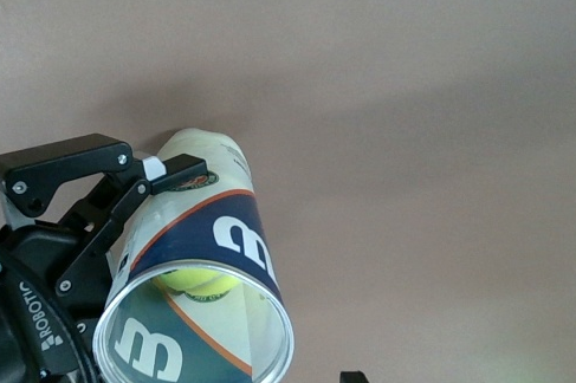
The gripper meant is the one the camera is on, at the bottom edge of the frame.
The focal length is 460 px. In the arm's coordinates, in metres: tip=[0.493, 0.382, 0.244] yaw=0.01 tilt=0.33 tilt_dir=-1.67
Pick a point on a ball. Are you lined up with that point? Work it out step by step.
Ball: at (195, 281)
Spot straight below the gripper: (217, 269)
Error right in the picture ≈ -0.011 m
Error up in the picture ≈ -0.009 m
Picture right, in the arm's axes = (cos(yaw), sin(yaw)) = (cos(0.01), sin(0.01)) = (1.000, 0.010)
Picture up, in the arm's axes = (-sin(yaw), cos(yaw)) = (-0.010, 1.000)
Move = error right · picture right + error up · picture up = -0.011 · (1.000, 0.010) + (-0.009) · (-0.010, 1.000) = (-0.011, -0.009) m
Goal = tip + move = (0.493, 0.382) + (-0.011, -0.009) = (0.482, 0.373) m
Distance to move = √((-0.011)² + (-0.009)²) = 0.014 m
Lined up (within 0.02 m)? 0.014 < 0.02, so yes
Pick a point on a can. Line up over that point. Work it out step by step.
Can: at (198, 319)
Spot straight below the gripper: (217, 269)
Error right in the picture ≈ -0.009 m
Error up in the picture ≈ -0.022 m
Picture right, in the arm's axes = (cos(yaw), sin(yaw)) = (cos(0.01), sin(0.01)) = (1.000, 0.010)
Picture up, in the arm's axes = (-sin(yaw), cos(yaw)) = (-0.010, 1.000)
Move = error right · picture right + error up · picture up = -0.009 · (1.000, 0.010) + (-0.022) · (-0.010, 1.000) = (-0.009, -0.022) m
Goal = tip + move = (0.493, 0.382) + (-0.009, -0.022) = (0.484, 0.360) m
Distance to move = √((-0.009)² + (-0.022)²) = 0.024 m
Lined up before moving (within 0.02 m)? 0.024 ≥ 0.02, so no
